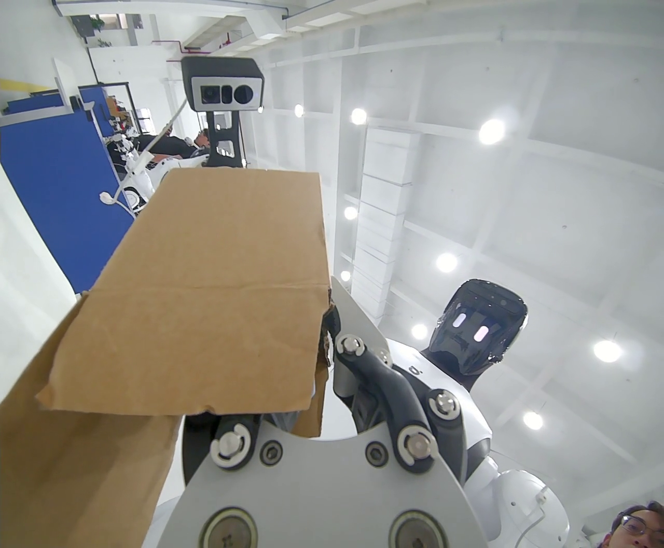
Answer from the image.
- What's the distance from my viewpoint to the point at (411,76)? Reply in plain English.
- The distance between the lens and the point at (411,76) is 4.58m.
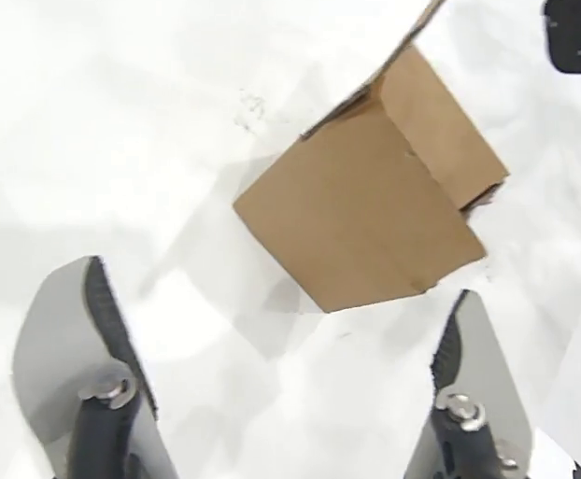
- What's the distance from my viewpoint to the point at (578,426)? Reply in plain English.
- The distance between the lens and the point at (578,426) is 1.28m.
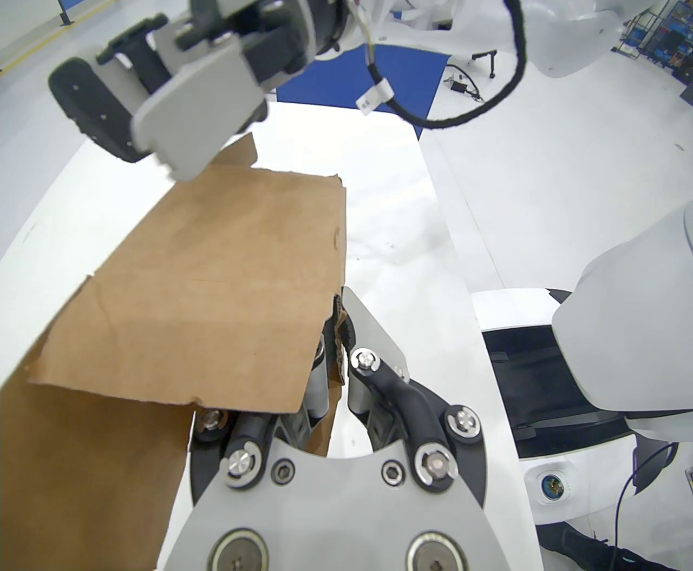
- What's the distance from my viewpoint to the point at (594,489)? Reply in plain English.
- The distance between the lens and the point at (594,489) is 0.49m.
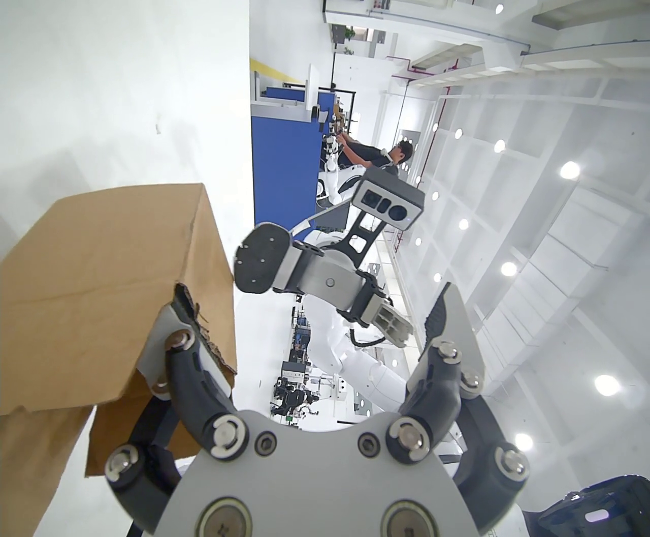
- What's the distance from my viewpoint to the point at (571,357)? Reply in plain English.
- The distance between the lens and the point at (571,357) is 3.73m.
